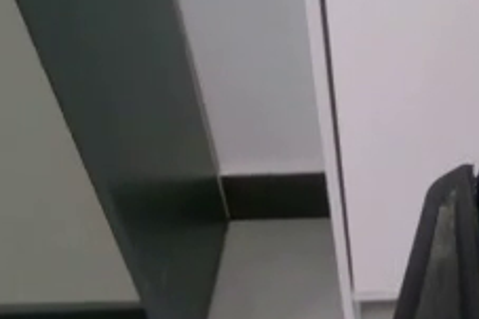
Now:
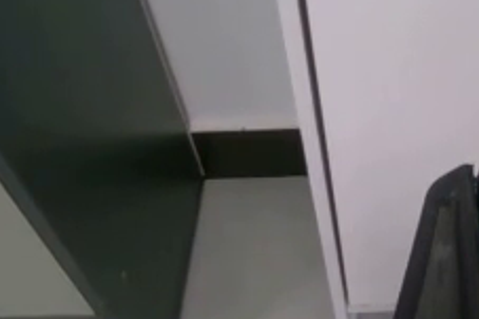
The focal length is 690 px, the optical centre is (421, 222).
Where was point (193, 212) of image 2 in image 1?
[218, 249]
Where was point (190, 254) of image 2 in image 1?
[216, 281]
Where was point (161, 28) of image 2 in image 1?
[202, 84]
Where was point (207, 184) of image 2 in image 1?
[231, 225]
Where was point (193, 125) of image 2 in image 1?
[222, 169]
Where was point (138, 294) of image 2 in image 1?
[173, 295]
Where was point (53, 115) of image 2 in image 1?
[123, 125]
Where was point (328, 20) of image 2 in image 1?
[338, 27]
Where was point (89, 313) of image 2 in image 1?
[134, 300]
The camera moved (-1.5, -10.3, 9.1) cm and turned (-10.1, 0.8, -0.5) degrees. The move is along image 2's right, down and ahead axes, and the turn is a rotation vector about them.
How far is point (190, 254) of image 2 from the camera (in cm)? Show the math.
Same point in image 1: (216, 281)
Lens distortion: small
Corrected for the turn = (216, 281) rotated by (10.1, -0.8, 0.5) degrees = (205, 157)
Shift in y = 157 - 254 = -97 px
Pixels from centre = 157 - 222 = -65 px
Depth = (focal length * move down - pixels from centre * move ahead) / shift = (690 * (-10.3) - (-65) * 9.1) / (-97) = (-7107 - (-591.5)) / (-97) = -6515.5 / (-97) = 67.2 cm
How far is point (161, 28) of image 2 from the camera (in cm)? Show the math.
Same point in image 1: (202, 84)
Lens distortion: small
Corrected for the turn = (202, 84) rotated by (10.1, -0.8, 0.5) degrees = (181, -52)
Shift in y = -52 - 28 = -80 px
Pixels from centre = -52 - 222 = -274 px
Depth = (focal length * move down - pixels from centre * move ahead) / shift = (690 * (-10.3) - (-274) * 9.1) / (-80) = (-7107 - (-2493.4)) / (-80) = -4613.6 / (-80) = 57.7 cm
